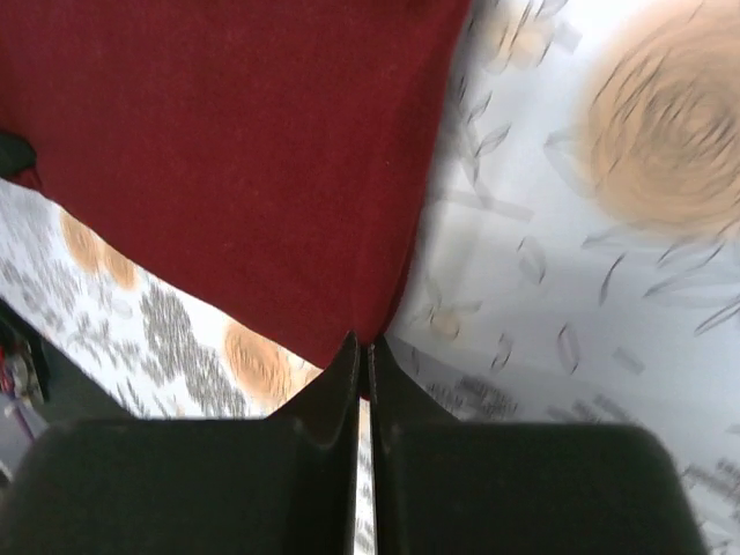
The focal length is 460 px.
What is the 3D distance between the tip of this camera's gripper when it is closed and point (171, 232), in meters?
0.105

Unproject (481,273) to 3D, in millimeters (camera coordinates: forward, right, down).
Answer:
(123, 30, -2)

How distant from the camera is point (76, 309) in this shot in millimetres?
296

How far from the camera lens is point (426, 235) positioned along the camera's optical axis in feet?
0.422

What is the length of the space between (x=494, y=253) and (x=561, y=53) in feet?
0.157

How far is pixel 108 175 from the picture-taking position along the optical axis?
0.211 metres

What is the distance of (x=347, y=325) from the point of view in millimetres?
152

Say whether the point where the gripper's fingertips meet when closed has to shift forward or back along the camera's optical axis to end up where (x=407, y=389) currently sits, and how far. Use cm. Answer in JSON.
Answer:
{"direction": "back", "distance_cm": 5.4}

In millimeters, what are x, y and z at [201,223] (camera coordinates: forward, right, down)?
(180, -67, -23)

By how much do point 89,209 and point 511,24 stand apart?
0.735 ft

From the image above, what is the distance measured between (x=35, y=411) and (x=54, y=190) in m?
0.305

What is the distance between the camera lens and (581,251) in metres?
0.106

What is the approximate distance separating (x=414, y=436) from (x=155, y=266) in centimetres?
21.0

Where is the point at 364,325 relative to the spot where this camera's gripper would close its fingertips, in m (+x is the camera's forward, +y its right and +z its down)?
(-0.005, 0.000, -0.006)

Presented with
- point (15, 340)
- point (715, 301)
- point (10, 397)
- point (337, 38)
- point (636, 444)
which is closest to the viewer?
point (636, 444)

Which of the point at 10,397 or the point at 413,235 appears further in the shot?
the point at 10,397

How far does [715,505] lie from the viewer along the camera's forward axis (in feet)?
0.352

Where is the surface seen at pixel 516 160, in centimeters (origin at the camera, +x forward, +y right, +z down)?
(10.8, 3.5, -2.9)

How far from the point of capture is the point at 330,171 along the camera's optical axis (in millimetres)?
136

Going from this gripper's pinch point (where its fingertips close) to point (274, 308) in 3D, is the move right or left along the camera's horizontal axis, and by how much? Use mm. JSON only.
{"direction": "left", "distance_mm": 35}

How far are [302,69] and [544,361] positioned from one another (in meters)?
0.105

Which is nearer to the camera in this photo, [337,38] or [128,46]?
[337,38]

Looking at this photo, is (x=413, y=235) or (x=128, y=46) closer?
(x=413, y=235)

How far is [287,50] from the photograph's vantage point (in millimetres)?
130

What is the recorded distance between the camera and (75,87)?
0.674 ft

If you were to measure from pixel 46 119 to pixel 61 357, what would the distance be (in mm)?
197

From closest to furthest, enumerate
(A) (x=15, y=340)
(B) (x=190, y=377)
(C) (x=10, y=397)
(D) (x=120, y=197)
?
1. (D) (x=120, y=197)
2. (B) (x=190, y=377)
3. (A) (x=15, y=340)
4. (C) (x=10, y=397)
